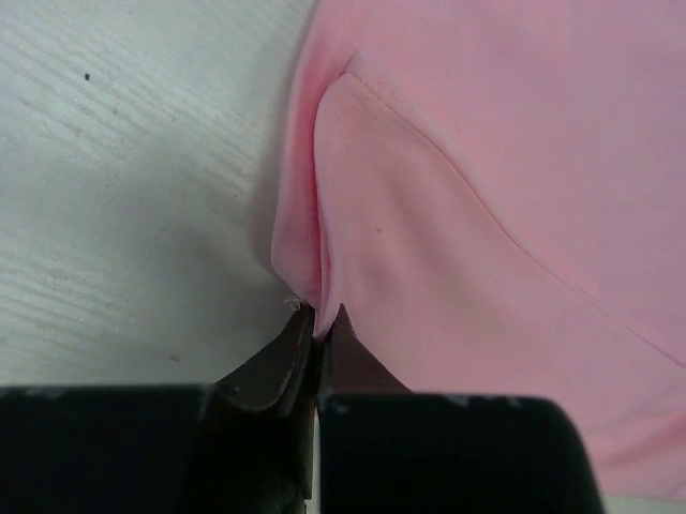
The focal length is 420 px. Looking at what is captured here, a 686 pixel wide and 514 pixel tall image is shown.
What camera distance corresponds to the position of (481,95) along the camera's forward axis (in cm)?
16.8

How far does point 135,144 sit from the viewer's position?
12.4cm

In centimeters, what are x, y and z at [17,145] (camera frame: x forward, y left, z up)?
(11.3, 8.8, 3.2)

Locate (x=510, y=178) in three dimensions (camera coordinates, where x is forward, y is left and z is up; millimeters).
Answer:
(180, -73, 36)

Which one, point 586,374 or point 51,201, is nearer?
point 51,201

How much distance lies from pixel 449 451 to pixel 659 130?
0.812 ft

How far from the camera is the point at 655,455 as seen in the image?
267mm

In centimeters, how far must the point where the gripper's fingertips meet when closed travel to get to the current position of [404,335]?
4.4

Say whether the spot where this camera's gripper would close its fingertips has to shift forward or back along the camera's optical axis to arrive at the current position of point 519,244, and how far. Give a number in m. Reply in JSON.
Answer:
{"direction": "forward", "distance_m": 0.037}

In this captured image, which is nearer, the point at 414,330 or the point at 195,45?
the point at 195,45

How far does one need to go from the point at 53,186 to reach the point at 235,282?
0.195 feet

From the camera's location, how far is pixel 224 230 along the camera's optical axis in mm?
139

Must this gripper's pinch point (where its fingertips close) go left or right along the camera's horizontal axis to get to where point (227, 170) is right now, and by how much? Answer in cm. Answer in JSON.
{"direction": "left", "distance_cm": 3.1}

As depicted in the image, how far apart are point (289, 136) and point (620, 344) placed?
0.21 meters

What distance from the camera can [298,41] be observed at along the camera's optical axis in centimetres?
13.7

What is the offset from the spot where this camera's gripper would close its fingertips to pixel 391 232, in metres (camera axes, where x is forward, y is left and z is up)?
(0.014, -0.025, 0.028)

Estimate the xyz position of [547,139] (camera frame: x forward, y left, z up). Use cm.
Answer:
(18.4, -9.1, 5.4)

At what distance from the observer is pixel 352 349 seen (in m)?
0.10

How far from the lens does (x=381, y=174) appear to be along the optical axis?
6.18 inches

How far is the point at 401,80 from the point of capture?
153mm

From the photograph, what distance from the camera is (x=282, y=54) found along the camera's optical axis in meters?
0.14

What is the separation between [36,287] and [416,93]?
0.14 meters

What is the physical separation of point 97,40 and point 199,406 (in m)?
0.12

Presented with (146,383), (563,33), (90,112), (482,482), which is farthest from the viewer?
(563,33)

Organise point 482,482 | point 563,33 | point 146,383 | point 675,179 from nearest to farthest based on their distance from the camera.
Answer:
point 482,482
point 146,383
point 563,33
point 675,179

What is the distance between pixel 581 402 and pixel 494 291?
0.10 metres
